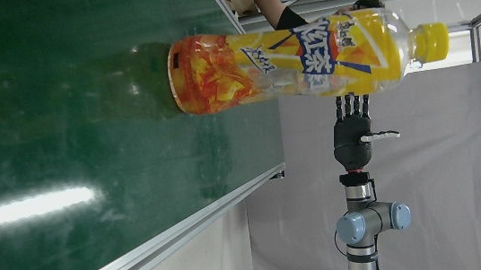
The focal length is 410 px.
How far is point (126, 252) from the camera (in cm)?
23.1
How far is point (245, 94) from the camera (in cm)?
35.9
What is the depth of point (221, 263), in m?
1.167
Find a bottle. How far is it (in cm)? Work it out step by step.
Position in the image: (358, 52)
Edge pixels: (168, 75), (448, 41)
Span in the image = sqrt((448 - 168)^2 + (75 - 41)^2) = 282 px
Physical span: about 22.1 cm
Depth = focal length * physical span / span in the image = 410 * 22.1 / 282 = 32.1 cm
